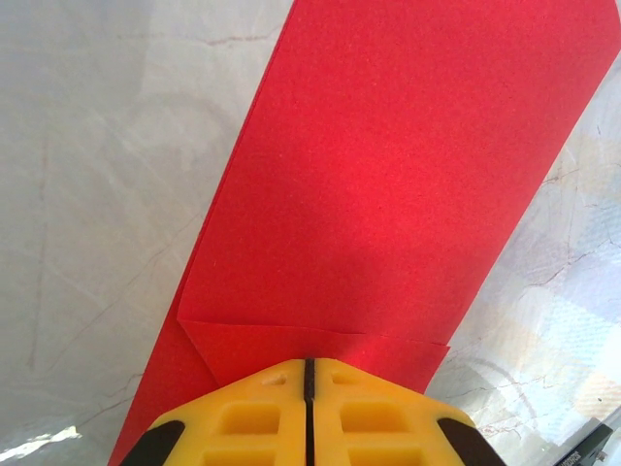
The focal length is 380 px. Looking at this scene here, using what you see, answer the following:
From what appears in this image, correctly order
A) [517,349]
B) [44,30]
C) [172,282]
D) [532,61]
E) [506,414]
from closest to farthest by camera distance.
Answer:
1. [44,30]
2. [172,282]
3. [532,61]
4. [517,349]
5. [506,414]

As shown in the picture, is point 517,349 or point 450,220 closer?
point 450,220

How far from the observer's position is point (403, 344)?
0.369 feet

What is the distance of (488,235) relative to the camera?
0.376 feet

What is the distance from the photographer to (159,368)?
7.0 centimetres

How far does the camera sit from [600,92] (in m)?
0.117

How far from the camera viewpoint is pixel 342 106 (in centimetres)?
6.8

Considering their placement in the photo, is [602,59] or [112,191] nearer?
[112,191]

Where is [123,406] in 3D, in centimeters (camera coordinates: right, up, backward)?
(-3.3, -3.1, -6.9)

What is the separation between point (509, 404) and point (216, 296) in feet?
0.638

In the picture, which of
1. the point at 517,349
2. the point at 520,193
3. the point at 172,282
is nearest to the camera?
the point at 172,282

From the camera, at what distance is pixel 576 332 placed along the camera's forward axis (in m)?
0.214

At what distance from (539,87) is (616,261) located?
0.153 metres

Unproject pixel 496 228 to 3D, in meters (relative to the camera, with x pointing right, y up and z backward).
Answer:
(0.058, 0.002, -0.116)

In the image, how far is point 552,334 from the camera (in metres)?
0.190

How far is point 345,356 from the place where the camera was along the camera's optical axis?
0.099 m

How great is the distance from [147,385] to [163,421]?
0.010 m

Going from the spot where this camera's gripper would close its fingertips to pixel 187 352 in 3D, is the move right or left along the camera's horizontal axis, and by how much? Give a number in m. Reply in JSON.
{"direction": "left", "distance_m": 0.023}

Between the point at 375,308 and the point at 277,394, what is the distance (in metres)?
0.037

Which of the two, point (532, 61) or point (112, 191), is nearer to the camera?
point (112, 191)

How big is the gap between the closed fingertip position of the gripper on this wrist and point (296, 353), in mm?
9

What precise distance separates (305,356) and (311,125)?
0.054 metres

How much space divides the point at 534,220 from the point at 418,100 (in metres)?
0.077

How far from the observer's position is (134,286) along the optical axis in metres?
0.061

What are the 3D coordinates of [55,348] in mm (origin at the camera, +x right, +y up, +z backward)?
(-38, -17, -58)

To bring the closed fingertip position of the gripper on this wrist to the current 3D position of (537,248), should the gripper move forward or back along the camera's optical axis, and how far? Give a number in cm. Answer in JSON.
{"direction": "forward", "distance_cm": 4.5}

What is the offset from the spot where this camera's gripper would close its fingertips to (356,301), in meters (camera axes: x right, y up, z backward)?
(0.012, 0.019, 0.000)
